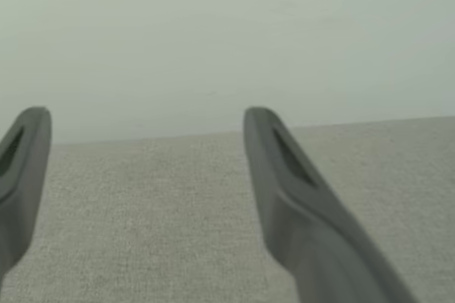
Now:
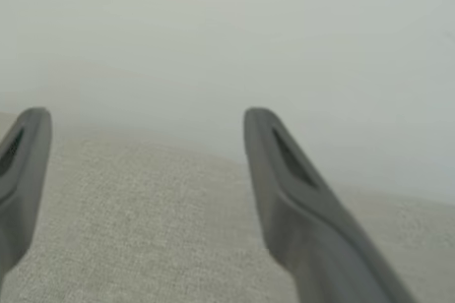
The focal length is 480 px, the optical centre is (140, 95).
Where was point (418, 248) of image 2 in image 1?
hidden
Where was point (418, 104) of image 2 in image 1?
[282, 60]
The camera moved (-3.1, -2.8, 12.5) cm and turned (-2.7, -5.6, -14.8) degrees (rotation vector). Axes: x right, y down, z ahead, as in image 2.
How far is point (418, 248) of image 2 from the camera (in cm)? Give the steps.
Match in image 1: hidden, so can't triangulate
Depth ~ 31.0 cm
